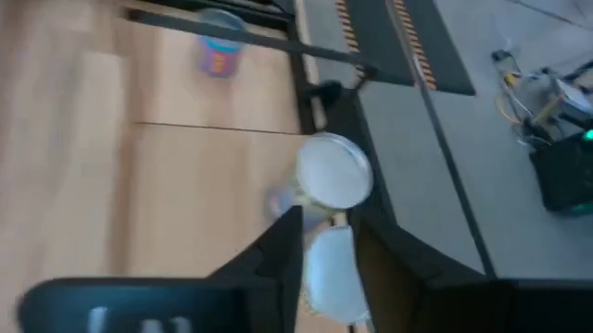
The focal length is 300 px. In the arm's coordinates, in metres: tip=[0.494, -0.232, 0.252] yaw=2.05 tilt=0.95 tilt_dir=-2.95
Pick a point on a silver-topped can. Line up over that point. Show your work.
Silver-topped can: pixel (331, 269)
Spot straight below the gripper: (215, 302)
Offset right in the picture ≈ 0.059 m
Offset up in the picture ≈ 0.010 m
Picture right, in the arm's axes = (cos(yaw), sin(yaw)) = (cos(2.05), sin(2.05)) = (-0.461, 0.887)
Picture up, in the arm's axes = (-sin(yaw), cos(yaw)) = (-0.887, -0.461)
Move = offset right × picture right + offset up × picture up = 0.059 × (-0.461, 0.887) + 0.010 × (-0.887, -0.461) = (-0.036, 0.048) m
Target = tip + move = (0.494, -0.232) + (-0.036, 0.048) = (0.458, -0.184) m
Distance to move = √((-0.036)² + 0.048²) = 0.060 m
Lined up already (within 0.02 m)? 0.060 ≥ 0.02, so no
